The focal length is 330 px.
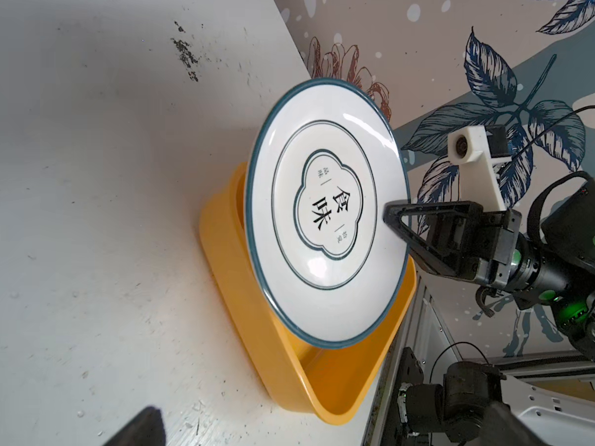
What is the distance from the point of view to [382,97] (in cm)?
63.7

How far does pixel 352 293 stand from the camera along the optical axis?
259 millimetres

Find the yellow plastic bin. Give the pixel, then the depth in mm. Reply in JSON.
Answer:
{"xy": [260, 351], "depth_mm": 303}

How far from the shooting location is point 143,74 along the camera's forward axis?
337mm

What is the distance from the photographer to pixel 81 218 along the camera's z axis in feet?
0.842

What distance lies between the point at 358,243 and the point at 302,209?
0.224 feet

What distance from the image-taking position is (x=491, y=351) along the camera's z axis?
2.526 feet

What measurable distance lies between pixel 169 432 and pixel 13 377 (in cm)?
10.7

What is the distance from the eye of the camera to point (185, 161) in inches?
13.53

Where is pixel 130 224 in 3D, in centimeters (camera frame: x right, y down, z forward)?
(-13.5, 0.1, 28.3)

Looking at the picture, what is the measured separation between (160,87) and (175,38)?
0.244 feet

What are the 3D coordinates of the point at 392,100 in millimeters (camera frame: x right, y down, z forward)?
(183, -219, 630)

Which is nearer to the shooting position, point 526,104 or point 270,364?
point 270,364

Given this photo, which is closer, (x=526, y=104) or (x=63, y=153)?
(x=63, y=153)

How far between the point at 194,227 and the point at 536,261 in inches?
12.87

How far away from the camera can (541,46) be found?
19.22 inches

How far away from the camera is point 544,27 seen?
0.478 meters
